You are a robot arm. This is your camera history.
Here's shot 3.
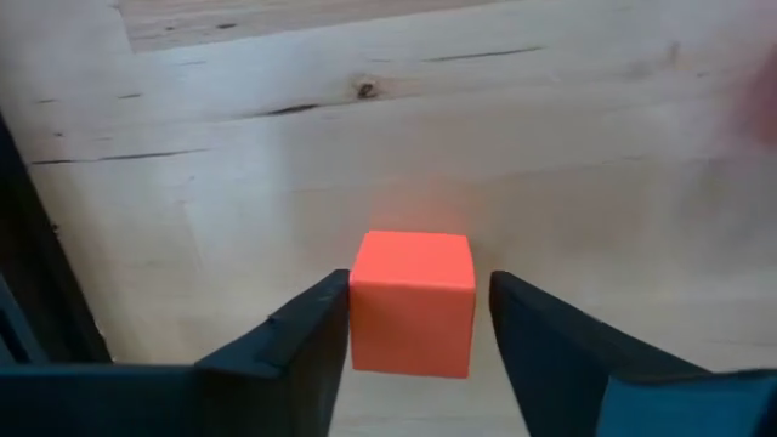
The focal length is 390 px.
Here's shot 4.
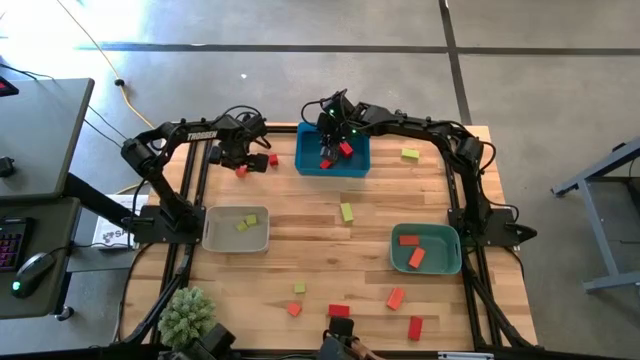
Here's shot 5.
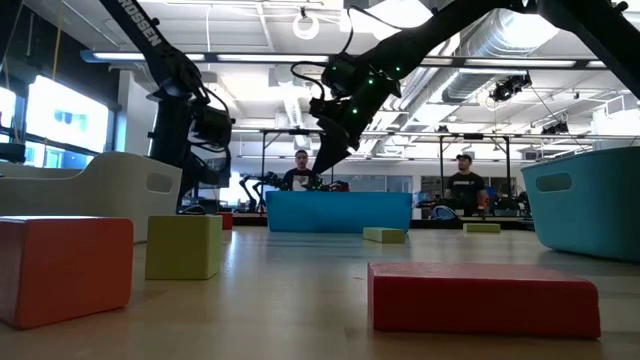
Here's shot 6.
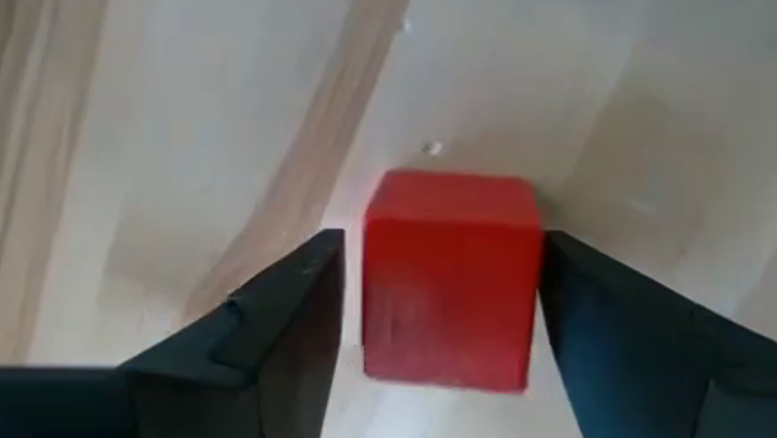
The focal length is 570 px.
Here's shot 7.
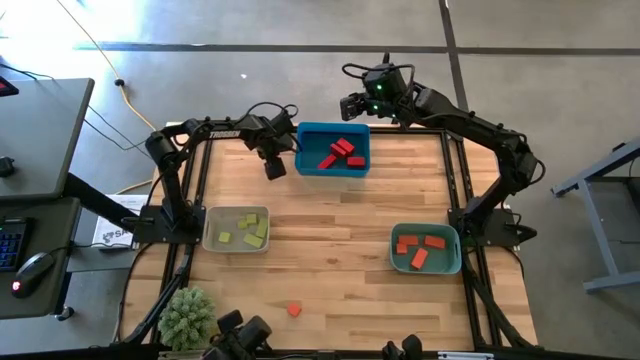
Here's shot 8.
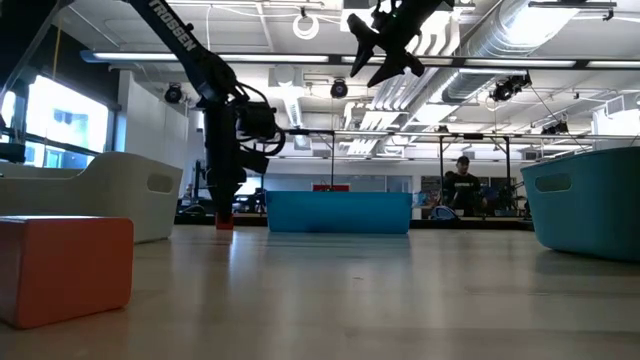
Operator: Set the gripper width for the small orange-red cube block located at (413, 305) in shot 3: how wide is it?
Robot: 3.0 cm
